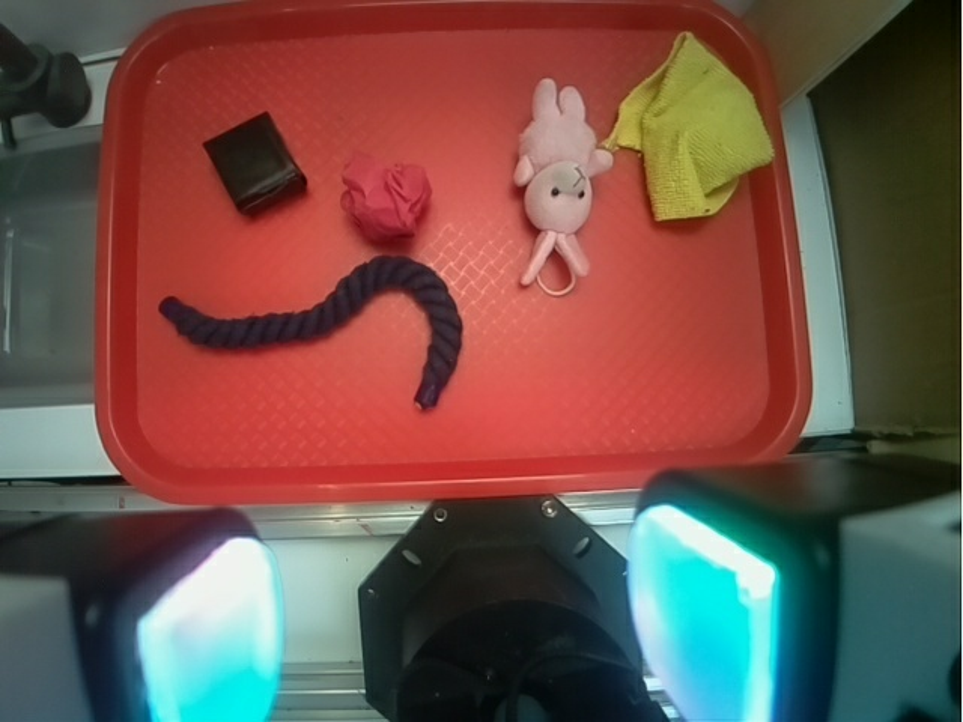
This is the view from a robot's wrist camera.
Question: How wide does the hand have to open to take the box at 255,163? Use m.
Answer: Approximately 0.041 metres

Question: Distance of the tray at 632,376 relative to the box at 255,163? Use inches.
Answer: Approximately 9.8 inches

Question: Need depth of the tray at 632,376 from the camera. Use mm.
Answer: Approximately 291 millimetres

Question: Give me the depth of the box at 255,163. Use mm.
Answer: Approximately 273 millimetres

